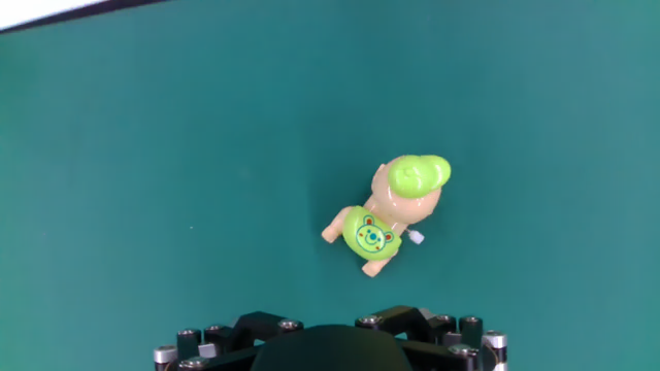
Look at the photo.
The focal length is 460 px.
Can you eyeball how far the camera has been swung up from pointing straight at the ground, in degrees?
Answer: 7°.
